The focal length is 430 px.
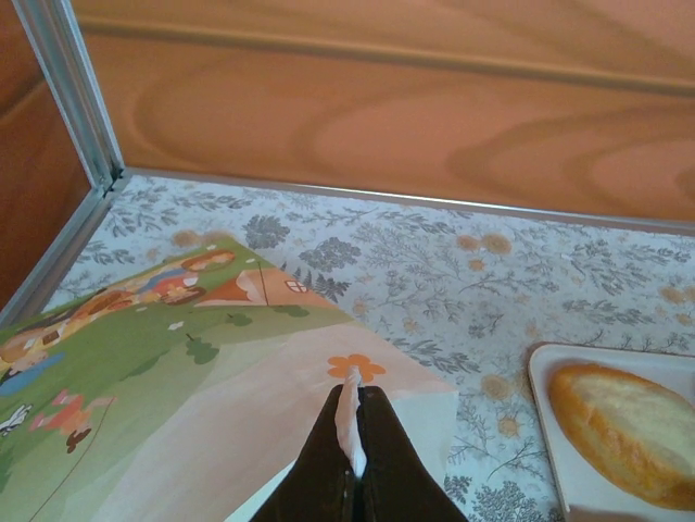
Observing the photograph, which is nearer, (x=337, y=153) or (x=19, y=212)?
(x=19, y=212)

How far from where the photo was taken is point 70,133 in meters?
0.539

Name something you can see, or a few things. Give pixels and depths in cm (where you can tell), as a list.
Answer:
- tray (559,469): 36.3 cm
- paper bag (186,360)

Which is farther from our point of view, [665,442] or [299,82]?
[299,82]

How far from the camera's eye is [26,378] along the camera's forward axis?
10.14 inches

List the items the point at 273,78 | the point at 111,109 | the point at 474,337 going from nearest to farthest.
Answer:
the point at 474,337 < the point at 273,78 < the point at 111,109

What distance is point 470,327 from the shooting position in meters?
0.461

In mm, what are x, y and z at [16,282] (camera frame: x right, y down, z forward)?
(-374, 25, 473)

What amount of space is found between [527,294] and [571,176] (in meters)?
0.221

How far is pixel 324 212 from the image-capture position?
570mm

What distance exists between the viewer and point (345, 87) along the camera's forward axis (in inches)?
20.94

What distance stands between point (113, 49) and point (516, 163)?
54.2 cm

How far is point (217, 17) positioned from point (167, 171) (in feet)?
0.744

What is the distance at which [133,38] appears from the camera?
19.56 inches

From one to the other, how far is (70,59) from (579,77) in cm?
61.0

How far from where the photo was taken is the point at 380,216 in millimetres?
575

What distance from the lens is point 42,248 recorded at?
1.677ft

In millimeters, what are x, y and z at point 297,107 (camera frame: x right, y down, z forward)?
(-67, -199, 553)
